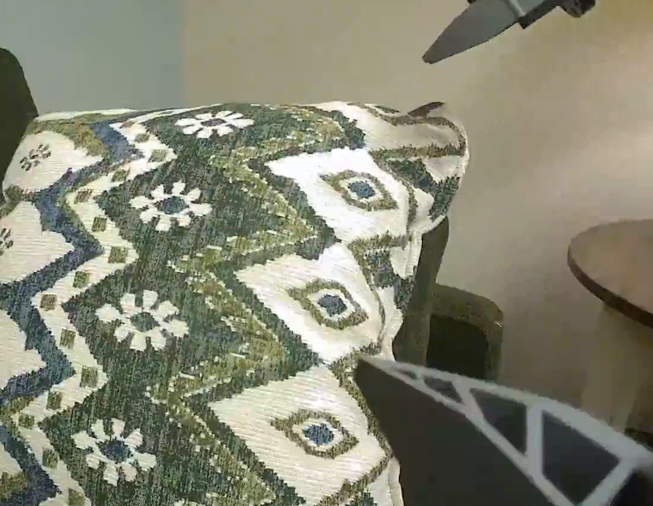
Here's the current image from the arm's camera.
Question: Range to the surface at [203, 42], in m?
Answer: Roughly 1.68 m from the viewpoint.

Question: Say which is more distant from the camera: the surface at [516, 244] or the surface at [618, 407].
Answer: The farther one is the surface at [516, 244].

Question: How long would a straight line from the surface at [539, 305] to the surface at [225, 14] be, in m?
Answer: About 1.16 m, straight-line.

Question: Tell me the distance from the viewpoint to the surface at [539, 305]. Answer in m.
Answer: Its depth is about 1.60 m.

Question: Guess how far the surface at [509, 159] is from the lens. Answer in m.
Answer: That's 1.52 m.

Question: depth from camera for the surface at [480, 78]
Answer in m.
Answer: 1.48 m or so.

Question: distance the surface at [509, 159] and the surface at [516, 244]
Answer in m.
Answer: About 0.22 m, straight-line.

